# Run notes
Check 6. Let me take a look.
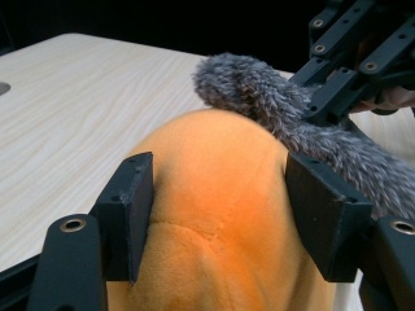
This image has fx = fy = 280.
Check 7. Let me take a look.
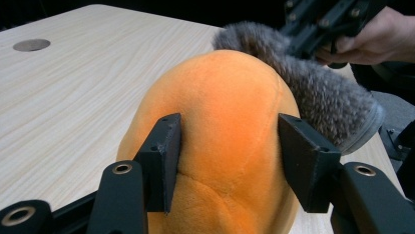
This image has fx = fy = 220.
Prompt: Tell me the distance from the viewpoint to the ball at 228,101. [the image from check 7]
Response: The range from the camera to the ball at 228,101 is 0.09 metres.

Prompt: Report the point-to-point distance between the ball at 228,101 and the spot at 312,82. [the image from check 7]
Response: In the real scene, the ball at 228,101 and the spot at 312,82 are separated by 0.09 metres, point to point.

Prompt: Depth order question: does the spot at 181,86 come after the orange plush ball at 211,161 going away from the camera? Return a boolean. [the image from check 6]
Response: True

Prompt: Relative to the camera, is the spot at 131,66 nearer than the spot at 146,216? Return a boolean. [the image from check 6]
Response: False

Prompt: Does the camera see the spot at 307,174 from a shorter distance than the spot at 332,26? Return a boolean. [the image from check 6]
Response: True

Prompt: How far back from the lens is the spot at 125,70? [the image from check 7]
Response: The depth of the spot at 125,70 is 0.32 metres.

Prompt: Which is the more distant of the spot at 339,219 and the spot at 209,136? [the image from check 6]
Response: Between the spot at 209,136 and the spot at 339,219, the one that lies farther from the camera is the spot at 209,136.

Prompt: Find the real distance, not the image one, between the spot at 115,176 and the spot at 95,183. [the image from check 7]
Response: The spot at 95,183 lies at a distance from the spot at 115,176 of about 0.14 metres.

